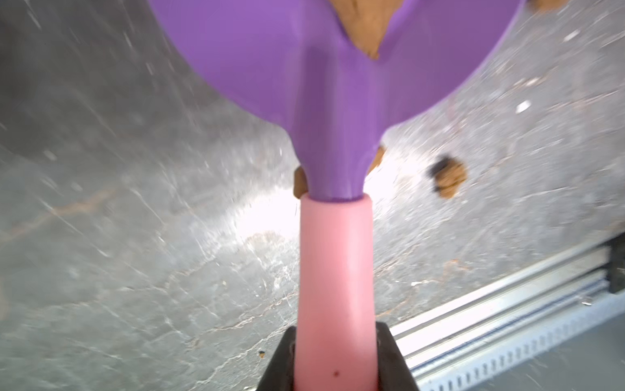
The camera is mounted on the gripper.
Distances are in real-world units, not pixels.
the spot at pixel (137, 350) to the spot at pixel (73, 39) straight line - 7.3 inches.
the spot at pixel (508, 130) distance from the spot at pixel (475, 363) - 9.3 inches.
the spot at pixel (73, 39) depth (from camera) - 5.6 inches.
